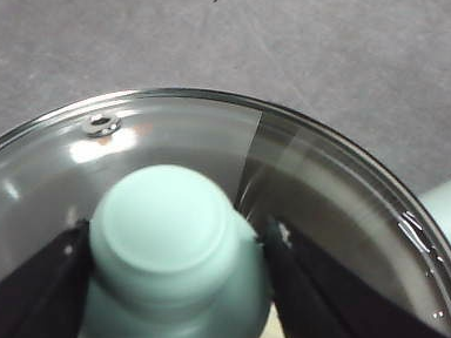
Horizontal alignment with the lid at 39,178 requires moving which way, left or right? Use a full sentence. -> For alignment with the lid at 39,178, the direction of travel is left.
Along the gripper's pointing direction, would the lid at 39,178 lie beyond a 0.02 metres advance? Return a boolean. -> True
